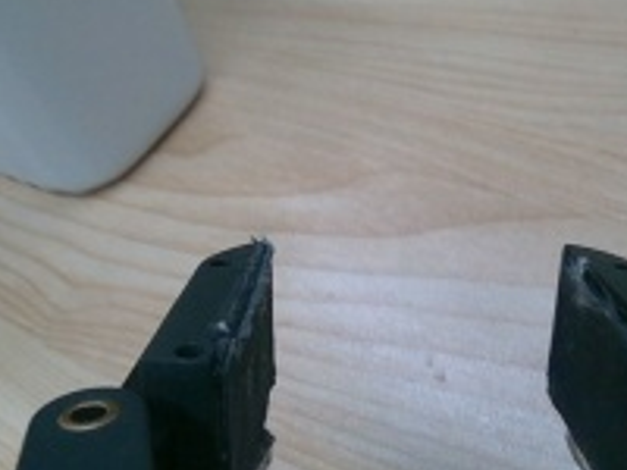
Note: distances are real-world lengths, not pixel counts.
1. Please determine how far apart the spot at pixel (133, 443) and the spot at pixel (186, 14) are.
Around 9.5 in, point to point.
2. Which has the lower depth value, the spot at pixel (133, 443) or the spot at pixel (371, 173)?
The spot at pixel (133, 443), it seems.
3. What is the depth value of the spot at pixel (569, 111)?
Approximately 7.5 in.
